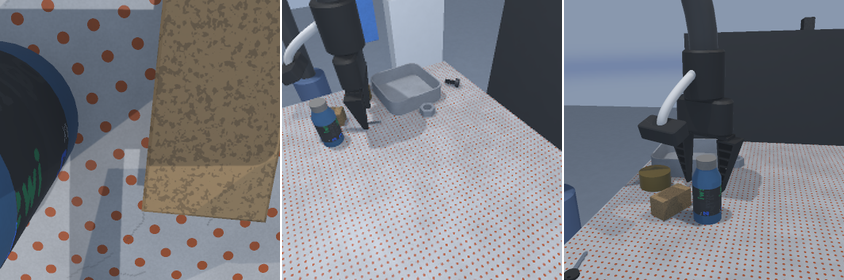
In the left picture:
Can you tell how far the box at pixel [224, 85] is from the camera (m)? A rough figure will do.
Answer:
approximately 0.10 m
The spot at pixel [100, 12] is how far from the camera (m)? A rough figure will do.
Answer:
approximately 0.13 m
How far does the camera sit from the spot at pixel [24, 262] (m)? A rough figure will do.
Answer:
approximately 0.15 m
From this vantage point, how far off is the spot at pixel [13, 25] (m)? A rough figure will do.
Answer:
approximately 0.13 m
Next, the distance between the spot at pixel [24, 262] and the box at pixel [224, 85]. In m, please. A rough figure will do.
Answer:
approximately 0.09 m
